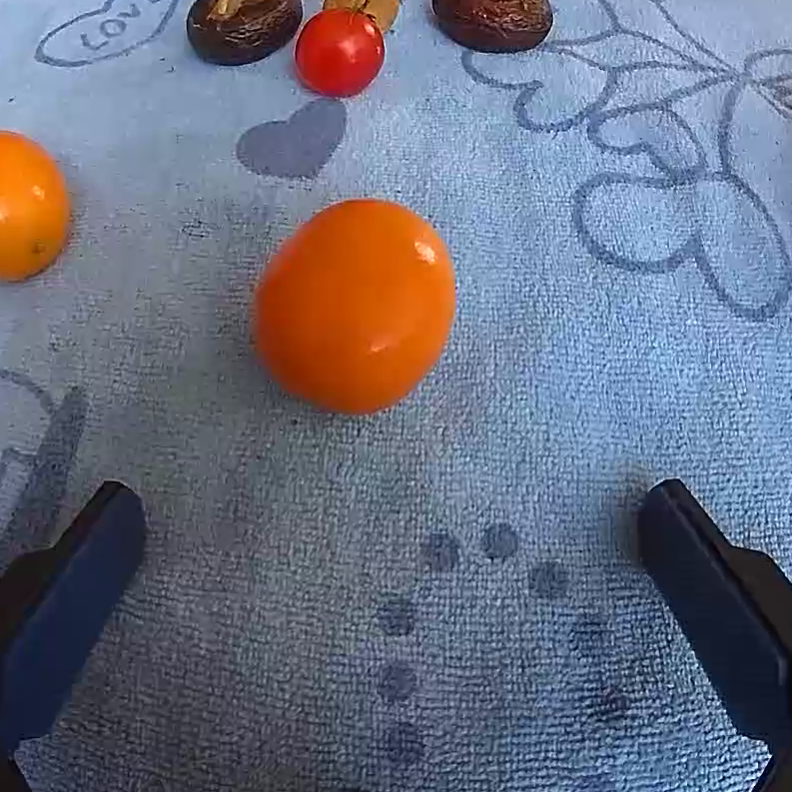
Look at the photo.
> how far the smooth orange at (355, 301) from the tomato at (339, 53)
0.097 metres or so.
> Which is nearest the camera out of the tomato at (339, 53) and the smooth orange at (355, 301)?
That's the smooth orange.
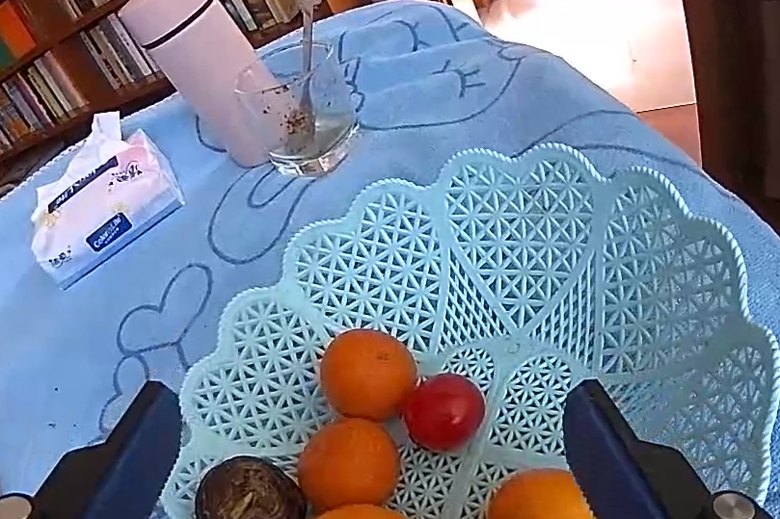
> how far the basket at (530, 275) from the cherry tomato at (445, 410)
0.070 metres or so.
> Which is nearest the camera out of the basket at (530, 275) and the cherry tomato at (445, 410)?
That's the cherry tomato.
